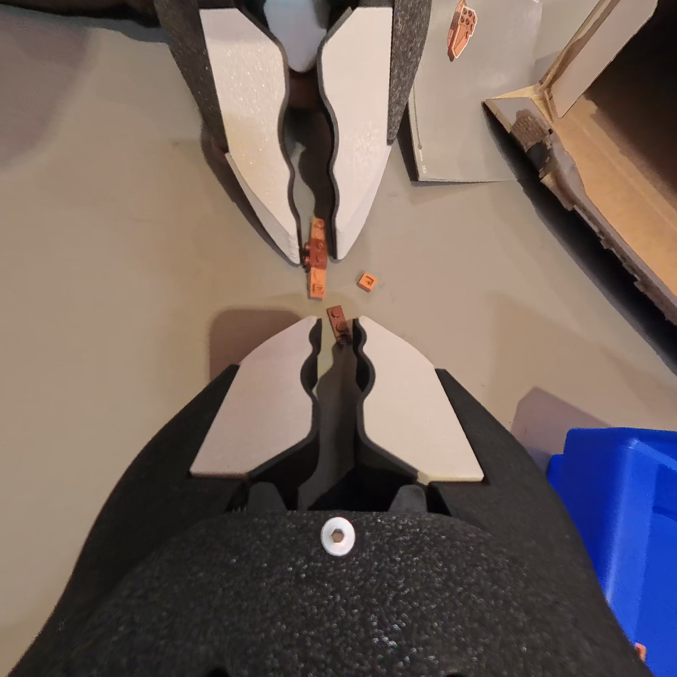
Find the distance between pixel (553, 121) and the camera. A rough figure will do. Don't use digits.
twenty-one centimetres
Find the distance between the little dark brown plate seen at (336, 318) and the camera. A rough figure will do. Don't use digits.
fifteen centimetres
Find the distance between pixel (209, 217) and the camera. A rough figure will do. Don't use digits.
sixteen centimetres
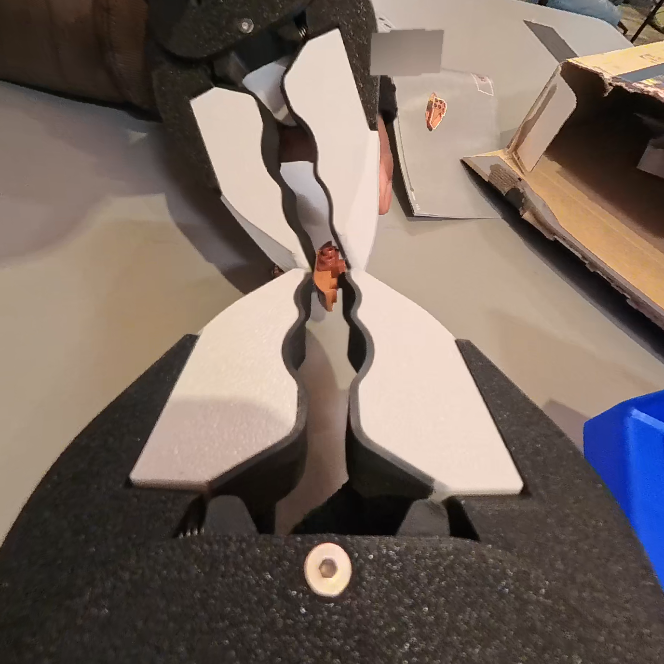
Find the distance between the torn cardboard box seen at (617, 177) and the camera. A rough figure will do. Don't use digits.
thirty-five centimetres
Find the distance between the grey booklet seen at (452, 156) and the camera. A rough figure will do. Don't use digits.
thirty centimetres
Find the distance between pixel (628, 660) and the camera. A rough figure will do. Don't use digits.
five centimetres
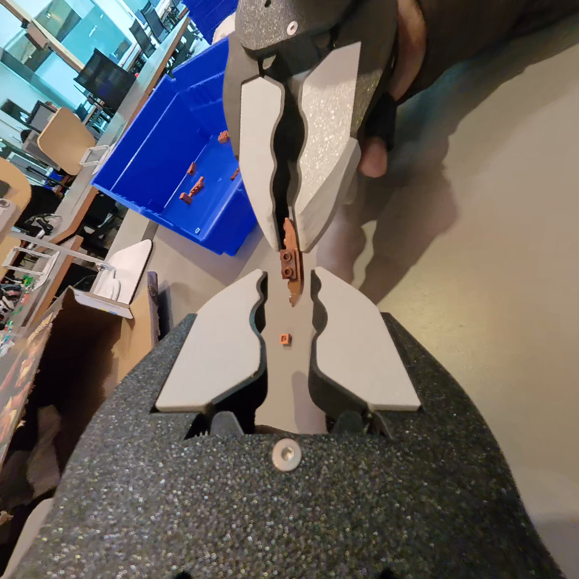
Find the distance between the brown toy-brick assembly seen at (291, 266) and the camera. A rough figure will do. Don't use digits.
thirteen centimetres
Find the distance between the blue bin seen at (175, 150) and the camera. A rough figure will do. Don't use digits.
forty-two centimetres
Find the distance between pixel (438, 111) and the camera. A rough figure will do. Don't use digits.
twenty centimetres
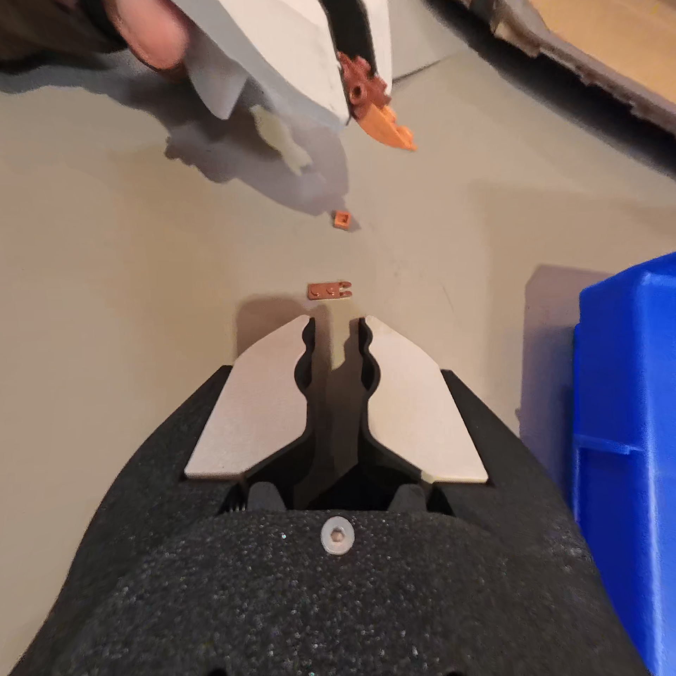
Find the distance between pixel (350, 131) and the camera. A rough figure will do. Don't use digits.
seventeen centimetres
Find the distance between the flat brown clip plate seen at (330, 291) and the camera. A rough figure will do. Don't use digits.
fifteen centimetres
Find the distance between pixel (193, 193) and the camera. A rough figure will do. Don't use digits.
sixteen centimetres
